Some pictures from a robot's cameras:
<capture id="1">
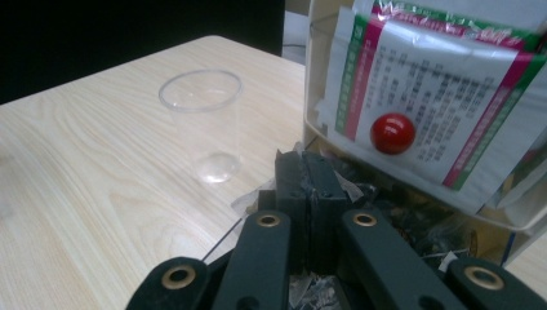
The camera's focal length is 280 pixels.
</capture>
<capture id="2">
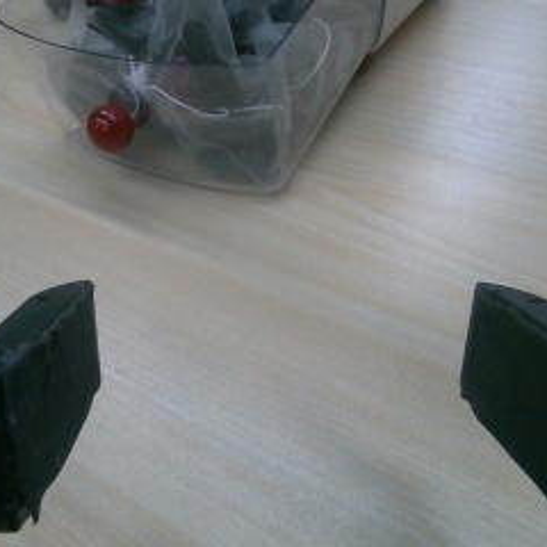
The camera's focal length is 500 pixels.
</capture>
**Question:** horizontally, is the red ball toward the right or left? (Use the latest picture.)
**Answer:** Left.

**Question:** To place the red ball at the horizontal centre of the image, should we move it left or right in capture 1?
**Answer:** Left.

